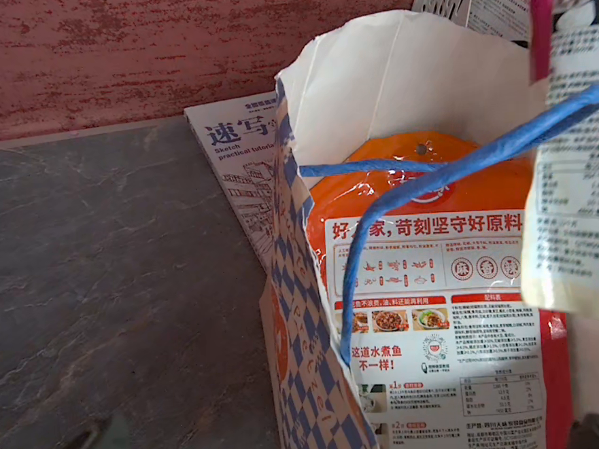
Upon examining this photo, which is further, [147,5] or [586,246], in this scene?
[147,5]

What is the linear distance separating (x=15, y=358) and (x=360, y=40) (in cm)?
35.1

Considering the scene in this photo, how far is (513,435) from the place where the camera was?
0.301 meters

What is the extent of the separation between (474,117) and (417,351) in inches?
6.45

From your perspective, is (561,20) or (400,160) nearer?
(561,20)

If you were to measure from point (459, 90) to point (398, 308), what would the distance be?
0.503 feet

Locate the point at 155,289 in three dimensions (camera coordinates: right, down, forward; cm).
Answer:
(-13.0, 5.4, 44.8)

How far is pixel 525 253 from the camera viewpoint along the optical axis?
0.162m

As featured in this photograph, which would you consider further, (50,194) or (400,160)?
(50,194)

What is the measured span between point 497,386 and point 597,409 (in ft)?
0.236

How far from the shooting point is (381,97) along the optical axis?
317 millimetres

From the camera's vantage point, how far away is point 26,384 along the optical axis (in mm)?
385

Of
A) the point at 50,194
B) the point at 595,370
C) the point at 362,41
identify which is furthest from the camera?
the point at 50,194

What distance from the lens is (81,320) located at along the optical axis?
1.382 ft

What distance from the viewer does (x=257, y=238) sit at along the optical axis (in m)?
0.486

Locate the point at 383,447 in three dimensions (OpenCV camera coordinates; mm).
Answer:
(57, 136, 310)

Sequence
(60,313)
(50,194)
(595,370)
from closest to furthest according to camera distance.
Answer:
(595,370) < (60,313) < (50,194)

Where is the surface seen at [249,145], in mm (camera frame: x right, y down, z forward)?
(-59, -94, 568)

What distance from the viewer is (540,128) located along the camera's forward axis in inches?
5.43

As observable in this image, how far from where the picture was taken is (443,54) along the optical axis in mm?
290

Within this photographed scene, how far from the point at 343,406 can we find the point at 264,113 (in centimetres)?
48.0

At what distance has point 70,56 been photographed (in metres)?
0.526

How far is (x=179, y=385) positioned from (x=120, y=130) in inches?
12.39
